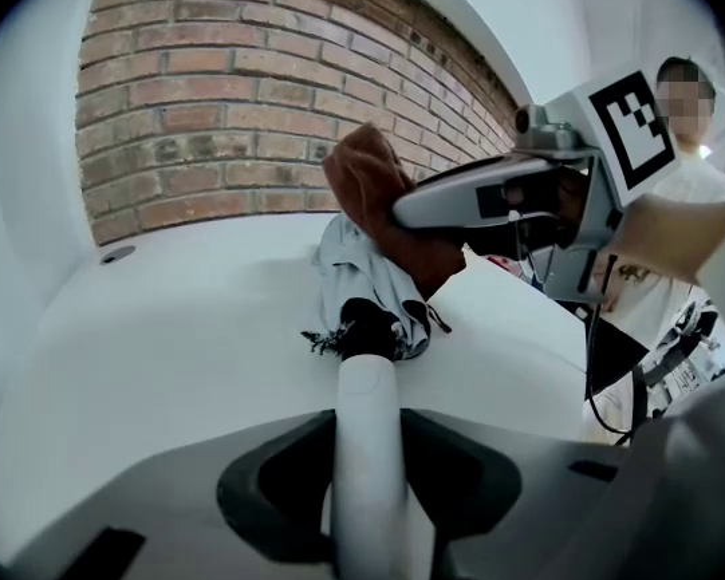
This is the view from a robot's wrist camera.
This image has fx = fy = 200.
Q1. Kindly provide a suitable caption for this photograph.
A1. Two grippers at work with a white rod and cloths on a white surface before a brick wall.

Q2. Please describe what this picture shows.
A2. A wide-angle view from a gripper shows a white surface in front of a brick wall, with a white rod-like object and bunched grey and brown cloths at the centre, and a second gripper bearing a black-and-white marker at the right near a person with a blurred face.

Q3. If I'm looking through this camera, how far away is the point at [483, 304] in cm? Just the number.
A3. 25.6

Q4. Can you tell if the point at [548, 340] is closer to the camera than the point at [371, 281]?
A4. No.

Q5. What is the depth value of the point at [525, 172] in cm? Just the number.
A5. 8.4

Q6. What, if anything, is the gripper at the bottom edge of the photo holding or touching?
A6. It appears to be holding a white, rod-like object with a dark far end.

